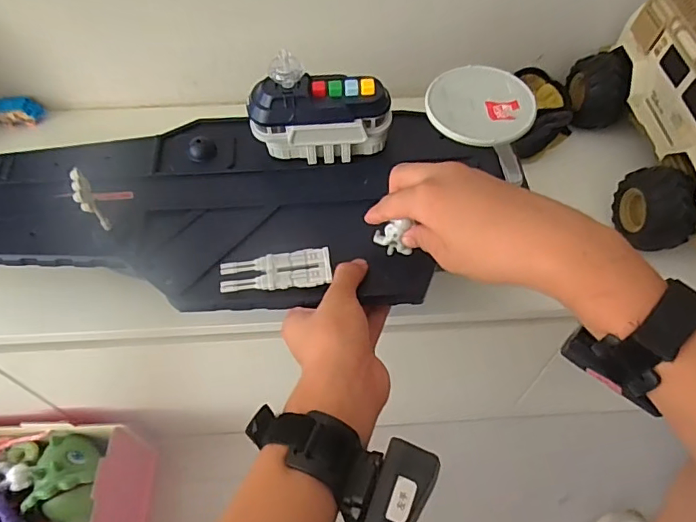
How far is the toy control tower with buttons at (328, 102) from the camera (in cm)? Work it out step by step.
Edges: (247, 106), (391, 106)
Actual size ≈ 13.2 cm
Size in the image = 391 - 247 = 144 px
Focal length ≈ 510 px
Depth = focal length * actual size / size in the image = 510 * 13.2 / 144 = 46.8 cm
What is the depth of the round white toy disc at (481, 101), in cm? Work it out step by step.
Edges: (424, 106), (536, 106)
Actual size ≈ 9.0 cm
Size in the image = 536 - 424 = 112 px
Depth = focal length * actual size / size in the image = 510 * 9.0 / 112 = 41.0 cm
